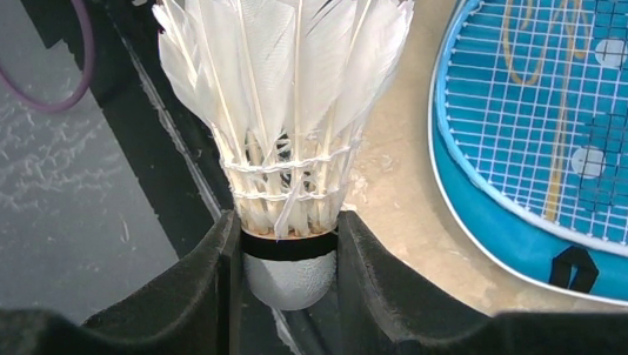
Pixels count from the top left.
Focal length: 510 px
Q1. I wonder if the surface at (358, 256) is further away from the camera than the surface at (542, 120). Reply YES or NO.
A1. NO

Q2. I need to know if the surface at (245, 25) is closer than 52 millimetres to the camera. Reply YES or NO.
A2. NO

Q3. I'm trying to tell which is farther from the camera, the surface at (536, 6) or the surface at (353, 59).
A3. surface at (536, 6)

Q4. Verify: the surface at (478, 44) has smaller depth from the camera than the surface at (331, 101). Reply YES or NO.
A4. NO

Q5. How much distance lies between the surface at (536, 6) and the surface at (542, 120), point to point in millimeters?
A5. 74

